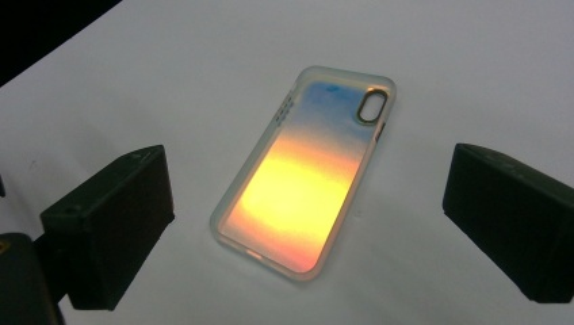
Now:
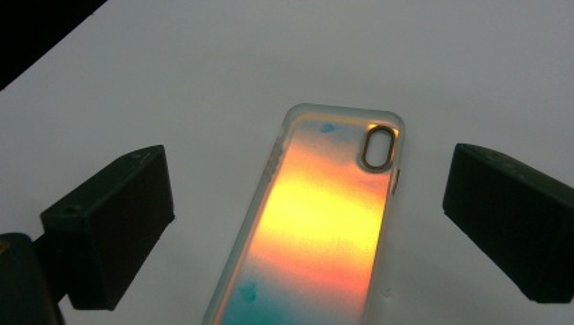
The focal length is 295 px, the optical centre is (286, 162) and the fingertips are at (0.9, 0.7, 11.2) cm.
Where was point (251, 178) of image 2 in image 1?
[263, 122]
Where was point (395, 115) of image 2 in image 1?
[390, 81]
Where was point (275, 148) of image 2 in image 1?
[287, 99]
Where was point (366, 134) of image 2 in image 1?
[364, 96]
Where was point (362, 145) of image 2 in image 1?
[359, 104]
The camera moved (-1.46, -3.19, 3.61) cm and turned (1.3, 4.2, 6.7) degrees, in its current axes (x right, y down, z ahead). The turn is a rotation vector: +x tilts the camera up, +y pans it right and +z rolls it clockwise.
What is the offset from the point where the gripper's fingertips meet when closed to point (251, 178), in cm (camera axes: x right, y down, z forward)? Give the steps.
In image 1: (263, 122)
Lens distortion: small
Without the rotation = (263, 122) rotated by (-1.3, -4.2, -6.7) degrees = (237, 133)
Shift in y = 133 - 178 = -45 px
Pixels from centre = 133 - 162 = -29 px
Depth = (focal length * move down - pixels from centre * move ahead) / shift = (295 * (-3.19) - (-29) * 3.61) / (-45) = (-941.05 - (-104.69)) / (-45) = -836.36 / (-45) = 18.6 cm
Right of the camera = (x - centre x) * depth / focal length = (251 - 286) * 18.6 / 295 = -2.2 cm
Down from the camera = (y - centre y) * depth / focal length = (178 - 162) * 18.6 / 295 = 1.0 cm
From the fingertips = (right, down, depth) - fingertips = (-2.2, 1.0, 18.6) - (0.9, 0.7, 11.2) = (-3.1, 0.3, 7.4) cm
Would closing now pinch that exact spot? no
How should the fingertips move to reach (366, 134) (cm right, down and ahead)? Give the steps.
In image 1: (364, 96)
Lens distortion: small
Without the rotation = (364, 96) rotated by (-1.3, -4.2, -6.7) degrees = (333, 97)
Shift in y = 97 - 134 = -37 px
Pixels from centre = 97 - 162 = -65 px
Depth = (focal length * move down - pixels from centre * move ahead) / shift = (295 * (-3.19) - (-65) * 3.61) / (-37) = (-941.05 - (-234.65)) / (-37) = -706.4 / (-37) = 19.1 cm
Right of the camera = (x - centre x) * depth / focal length = (366 - 286) * 19.1 / 295 = 5.2 cm
Down from the camera = (y - centre y) * depth / focal length = (134 - 162) * 19.1 / 295 = -1.8 cm
From the fingertips = (right, down, depth) - fingertips = (5.2, -1.8, 19.1) - (0.9, 0.7, 11.2) = (4.3, -2.5, 7.9) cm
Would closing now pinch that exact spot? no
